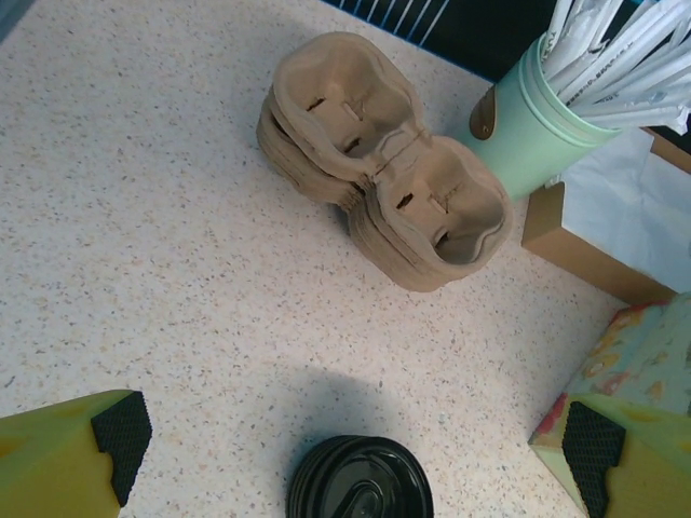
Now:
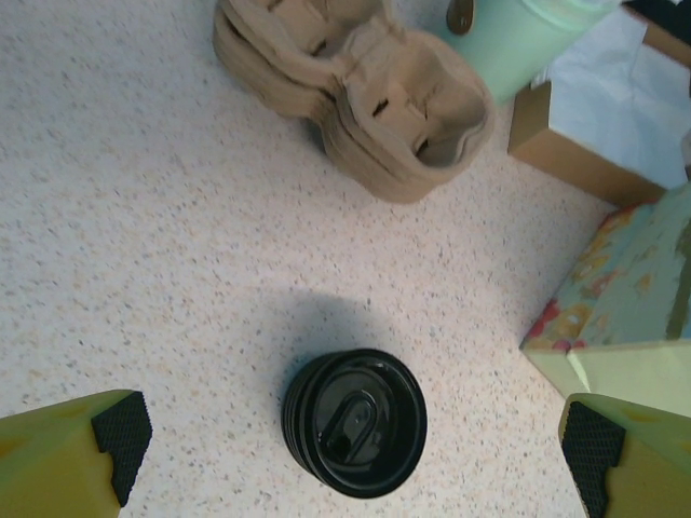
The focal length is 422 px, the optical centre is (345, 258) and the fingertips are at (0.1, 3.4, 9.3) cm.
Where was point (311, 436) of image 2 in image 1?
out of view
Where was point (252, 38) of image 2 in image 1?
[294, 136]
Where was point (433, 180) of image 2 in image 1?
[451, 275]
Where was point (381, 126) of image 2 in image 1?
[406, 222]
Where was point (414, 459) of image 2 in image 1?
out of view
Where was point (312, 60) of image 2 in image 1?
[347, 159]
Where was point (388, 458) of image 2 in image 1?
out of view
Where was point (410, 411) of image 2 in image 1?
[417, 506]
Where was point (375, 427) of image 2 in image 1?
out of view
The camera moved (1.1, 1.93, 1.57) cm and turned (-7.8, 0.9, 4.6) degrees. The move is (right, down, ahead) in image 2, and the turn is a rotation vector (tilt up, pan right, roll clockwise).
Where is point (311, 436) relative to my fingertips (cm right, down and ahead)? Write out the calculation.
Match in image 1: out of view, so can't triangulate
Depth: about 25.2 cm
Right of the camera = (x - centre x) * depth / focal length = (311 - 345) * 25.2 / 422 = -2.0 cm
Down from the camera = (y - centre y) * depth / focal length = (436 - 258) * 25.2 / 422 = 10.6 cm
From the fingertips = (right, down, depth) - fingertips = (-2.0, 10.6, 25.2) - (0.1, 3.4, 9.3) = (-2.1, 7.2, 15.9) cm
Would closing now pinch that exact spot? no
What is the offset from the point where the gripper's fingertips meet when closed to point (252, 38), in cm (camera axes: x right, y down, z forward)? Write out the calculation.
Match in image 1: (294, 136)
Lens distortion: small, but there's too little parallax to triangulate reliably
Depth: about 27.9 cm
Right of the camera: about -6.2 cm
Down from the camera: about -14.7 cm
From the fingertips = (right, down, depth) - fingertips = (-6.2, -14.7, 27.9) - (0.1, 3.4, 9.3) = (-6.3, -18.1, 18.6) cm
Would closing now pinch that exact spot? no
